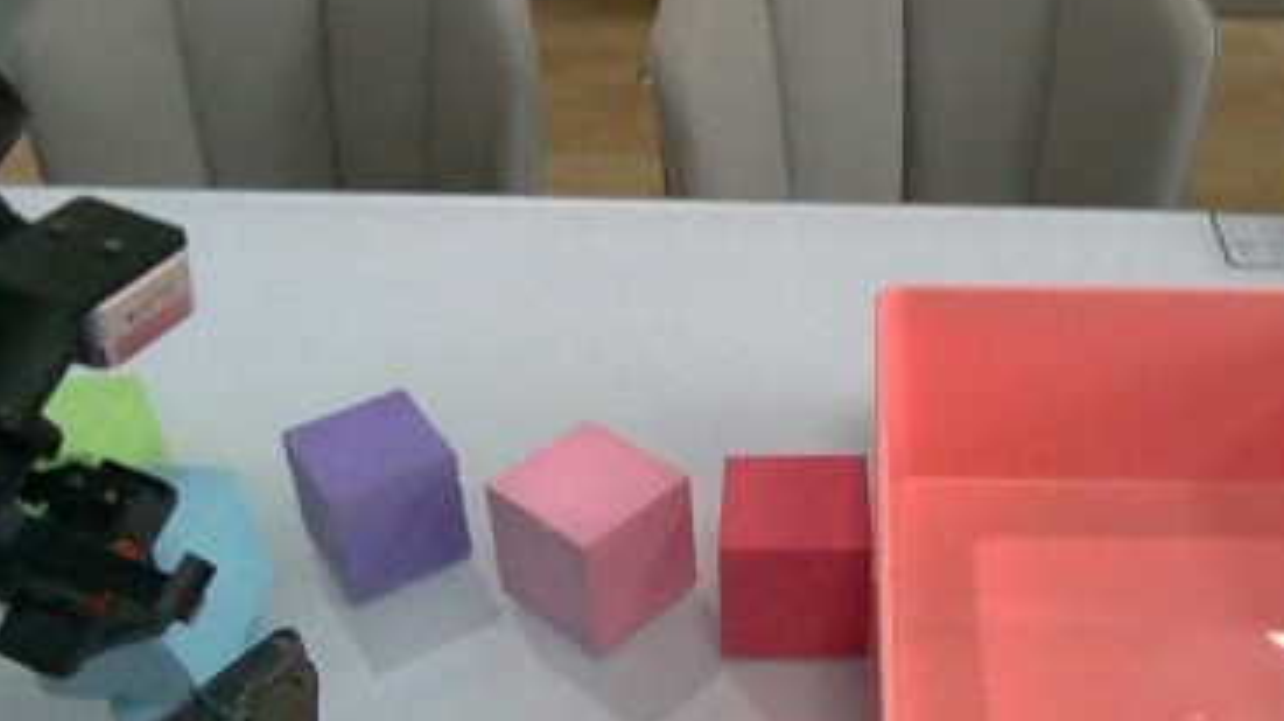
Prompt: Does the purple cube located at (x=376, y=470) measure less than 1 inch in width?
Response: Nope

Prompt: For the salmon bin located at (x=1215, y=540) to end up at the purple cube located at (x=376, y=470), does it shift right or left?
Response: Left

